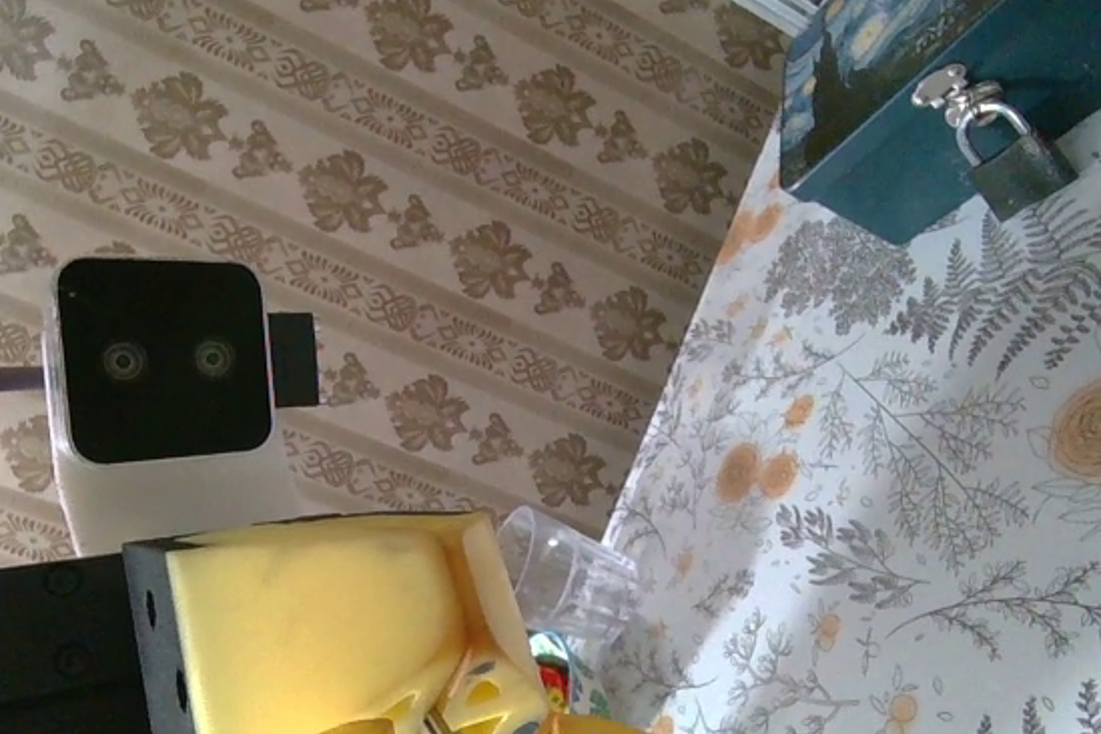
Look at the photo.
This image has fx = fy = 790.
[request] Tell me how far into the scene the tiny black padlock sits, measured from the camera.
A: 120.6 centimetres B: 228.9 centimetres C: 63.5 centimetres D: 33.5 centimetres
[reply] D
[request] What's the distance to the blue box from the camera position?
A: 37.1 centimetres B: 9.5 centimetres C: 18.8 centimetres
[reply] A
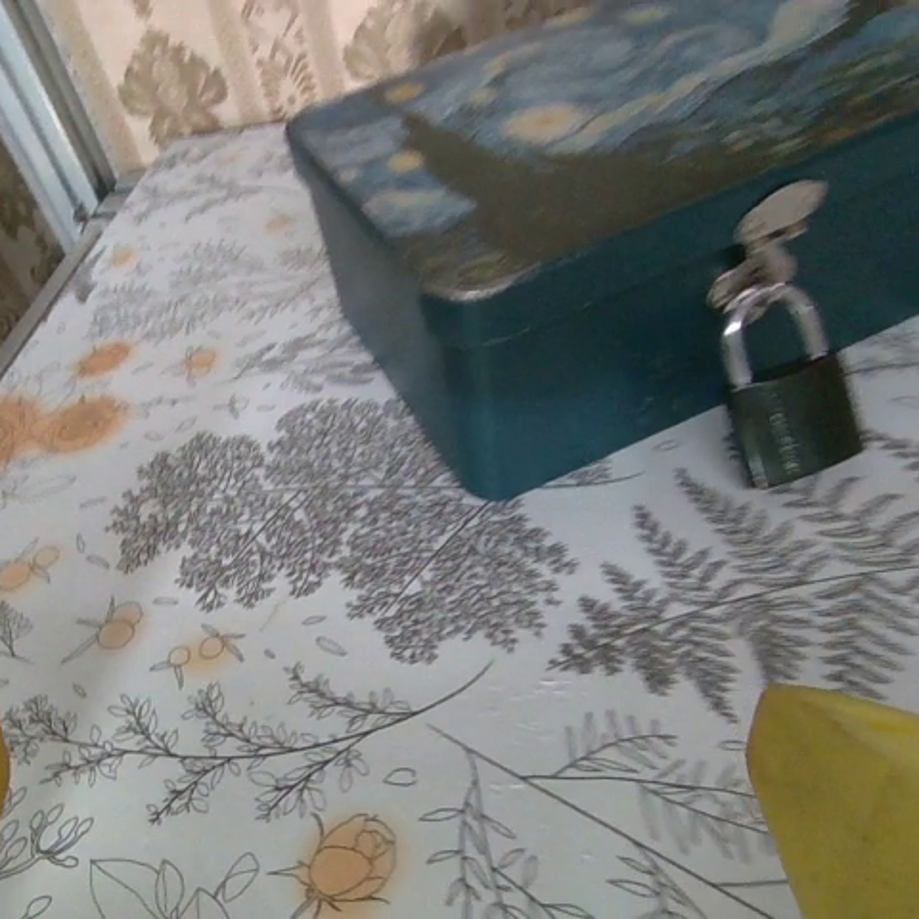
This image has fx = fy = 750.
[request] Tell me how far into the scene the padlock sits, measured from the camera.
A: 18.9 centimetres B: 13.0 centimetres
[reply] A
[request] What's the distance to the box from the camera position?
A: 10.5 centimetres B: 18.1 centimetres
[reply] B
